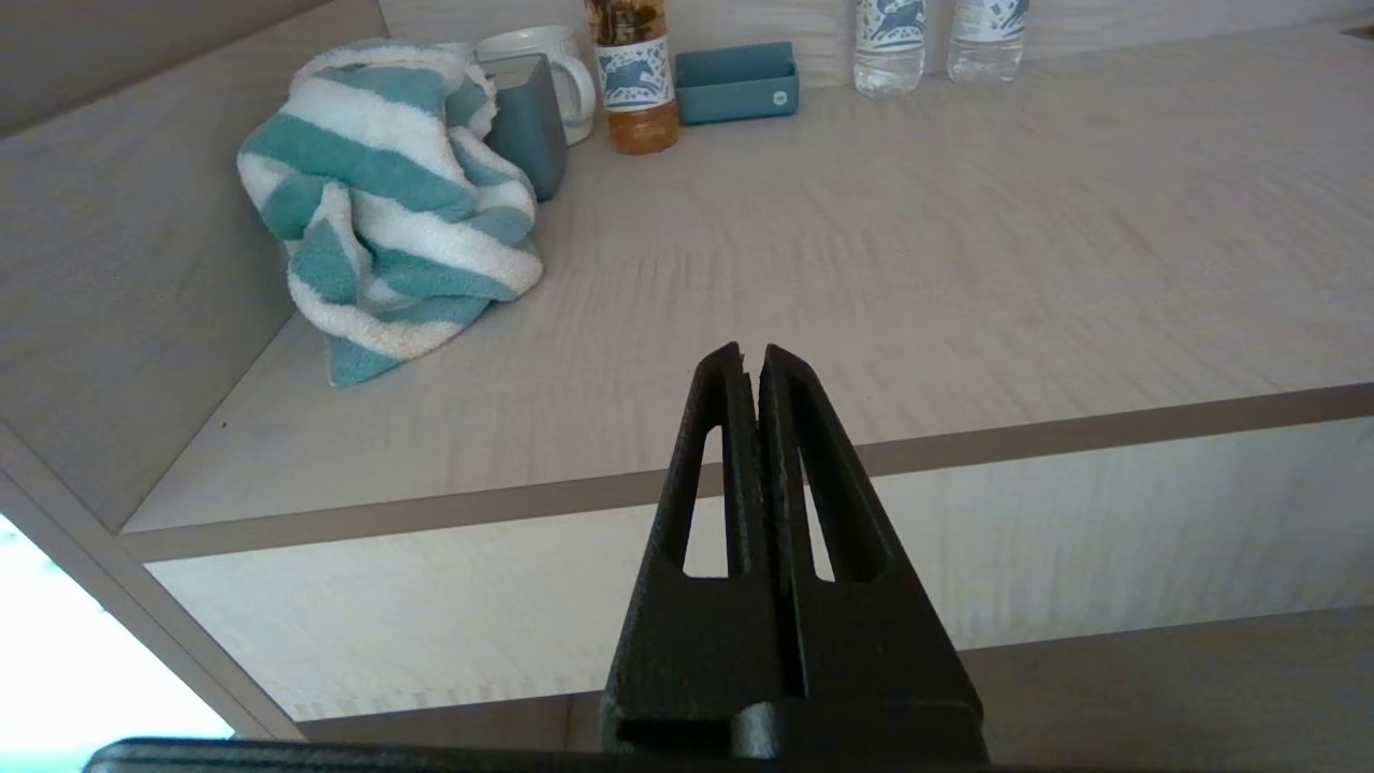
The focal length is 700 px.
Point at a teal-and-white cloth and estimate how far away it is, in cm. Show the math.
Pixel: (393, 202)
Edge pixels: (332, 51), (454, 335)
Apparent size = √((454 − 332)² + (335 − 51)²) = 309 px
Actual size ≈ 18.5 cm
Distance from the camera = focal length × actual size / apparent size = 700 × 18.5 / 309 = 41.9 cm
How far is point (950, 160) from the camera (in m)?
0.518
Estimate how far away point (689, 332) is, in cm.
37.7
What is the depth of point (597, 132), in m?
0.669
